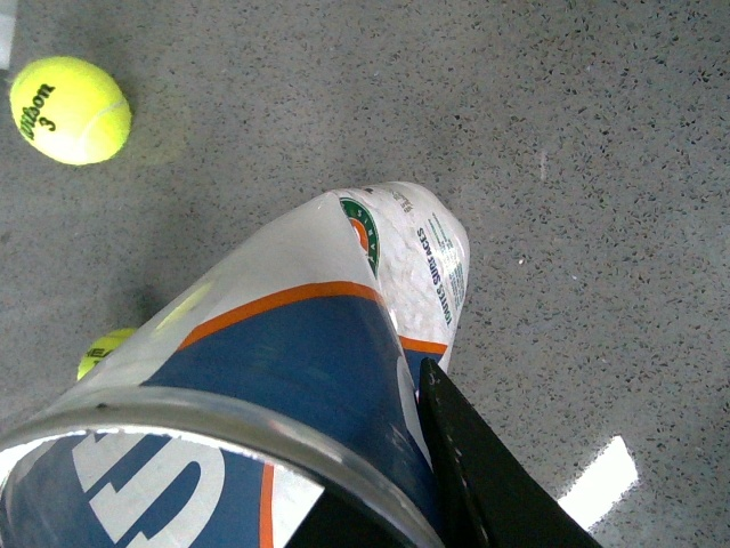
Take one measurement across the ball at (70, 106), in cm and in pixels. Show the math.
Physical span: about 6.9 cm
Opposite edges: (70, 57), (70, 163)
Span in the image = 163 - 57 = 106 px
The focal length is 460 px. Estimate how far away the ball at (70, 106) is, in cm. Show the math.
Distance = focal length * physical span / span in the image = 460 * 6.9 / 106 = 29.9 cm
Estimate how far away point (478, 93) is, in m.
0.26
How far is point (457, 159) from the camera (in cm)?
27.3
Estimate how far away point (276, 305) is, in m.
0.08
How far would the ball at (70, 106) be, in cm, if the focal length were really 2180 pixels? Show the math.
Distance = focal length * physical span / span in the image = 2180 * 6.9 / 106 = 141.9 cm
